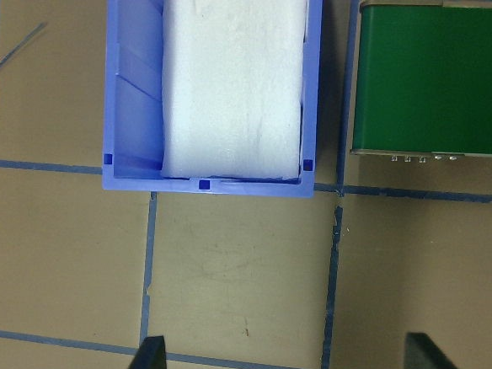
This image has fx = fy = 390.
(1) Would the blue bin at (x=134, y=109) remain out ahead of the end effector after it moves 54 centimeters forward?
Solution: No
(2) Sideways distance, fingertips to the blue bin (centimeters)? Round it.
Solution: Roughly 14 centimeters to the left.
